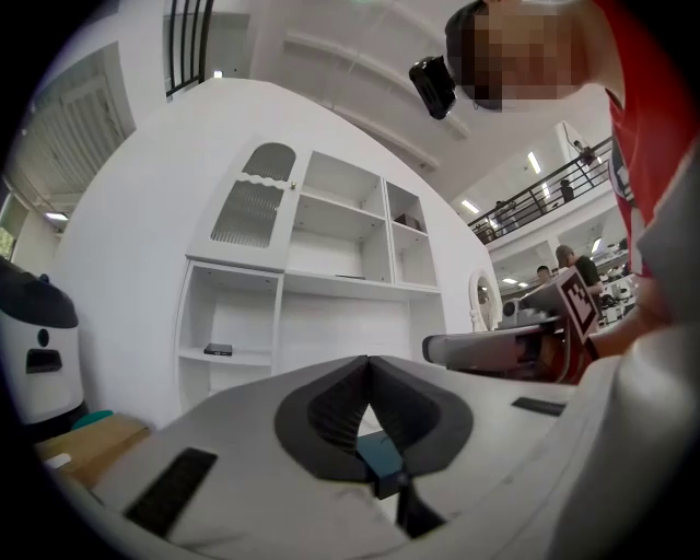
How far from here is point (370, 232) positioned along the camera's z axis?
77.4 centimetres

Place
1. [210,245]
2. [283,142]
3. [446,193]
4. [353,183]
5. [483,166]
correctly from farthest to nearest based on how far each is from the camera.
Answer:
1. [446,193]
2. [483,166]
3. [353,183]
4. [283,142]
5. [210,245]

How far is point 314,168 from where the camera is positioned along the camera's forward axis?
0.73m

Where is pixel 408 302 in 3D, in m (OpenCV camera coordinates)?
(0.295, 0.135, 0.869)

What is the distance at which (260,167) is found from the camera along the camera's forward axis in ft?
1.62

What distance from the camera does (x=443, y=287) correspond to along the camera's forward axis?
42.77 inches

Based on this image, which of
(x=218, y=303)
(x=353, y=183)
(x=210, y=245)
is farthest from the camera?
(x=353, y=183)

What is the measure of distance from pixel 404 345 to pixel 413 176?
1.64 metres

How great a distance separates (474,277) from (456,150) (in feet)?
14.34

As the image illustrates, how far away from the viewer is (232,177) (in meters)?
0.43

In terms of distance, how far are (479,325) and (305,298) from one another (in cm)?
132.4

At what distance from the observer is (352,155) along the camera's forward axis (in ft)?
3.77

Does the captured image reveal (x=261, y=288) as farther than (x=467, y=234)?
No

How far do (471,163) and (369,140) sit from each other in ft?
12.91

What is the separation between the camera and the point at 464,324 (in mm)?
1072

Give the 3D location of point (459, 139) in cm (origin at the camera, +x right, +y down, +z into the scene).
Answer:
(271.4, -356.6, 305.4)

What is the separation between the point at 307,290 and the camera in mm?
609

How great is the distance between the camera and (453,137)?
3079 millimetres

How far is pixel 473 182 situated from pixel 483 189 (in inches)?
19.70

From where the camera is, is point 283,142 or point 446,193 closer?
point 283,142

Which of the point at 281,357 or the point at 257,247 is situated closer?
the point at 257,247

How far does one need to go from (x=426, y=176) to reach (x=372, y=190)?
482.5cm

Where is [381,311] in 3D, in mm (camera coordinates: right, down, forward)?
(131, 164, 790)
